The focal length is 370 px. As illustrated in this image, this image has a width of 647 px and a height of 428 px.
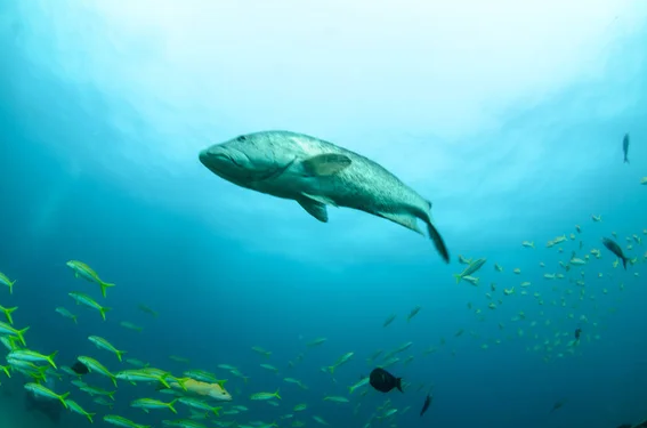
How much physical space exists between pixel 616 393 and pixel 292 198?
353 feet

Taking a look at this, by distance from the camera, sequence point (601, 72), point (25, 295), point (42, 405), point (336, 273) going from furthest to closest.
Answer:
point (25, 295), point (336, 273), point (42, 405), point (601, 72)

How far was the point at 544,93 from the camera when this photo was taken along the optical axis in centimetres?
1690

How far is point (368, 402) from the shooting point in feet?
206

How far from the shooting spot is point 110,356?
5097cm

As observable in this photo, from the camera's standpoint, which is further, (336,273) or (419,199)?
(336,273)

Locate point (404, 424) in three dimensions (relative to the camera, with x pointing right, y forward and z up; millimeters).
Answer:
(15397, 70426, -39770)

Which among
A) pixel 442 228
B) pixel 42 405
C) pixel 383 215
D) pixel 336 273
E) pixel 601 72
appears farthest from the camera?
pixel 336 273

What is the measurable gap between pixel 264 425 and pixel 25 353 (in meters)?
6.97

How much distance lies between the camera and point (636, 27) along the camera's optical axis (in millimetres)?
14473

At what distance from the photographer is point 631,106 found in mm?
18557

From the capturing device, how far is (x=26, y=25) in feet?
60.8

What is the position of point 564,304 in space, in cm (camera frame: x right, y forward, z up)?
(1323, 2034, -494)

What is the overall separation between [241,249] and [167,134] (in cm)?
2287

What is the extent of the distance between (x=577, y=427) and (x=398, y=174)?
6097 centimetres

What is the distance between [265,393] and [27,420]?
17.8 metres

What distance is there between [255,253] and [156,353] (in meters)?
49.8

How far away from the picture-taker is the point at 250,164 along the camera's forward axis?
135cm

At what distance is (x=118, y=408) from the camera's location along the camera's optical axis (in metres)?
37.0

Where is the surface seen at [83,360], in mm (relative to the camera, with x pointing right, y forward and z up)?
(-4447, 6902, -2709)

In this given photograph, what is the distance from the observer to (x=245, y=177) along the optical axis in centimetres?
140

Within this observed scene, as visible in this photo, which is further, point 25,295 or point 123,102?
point 25,295

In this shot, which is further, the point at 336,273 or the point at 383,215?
the point at 336,273
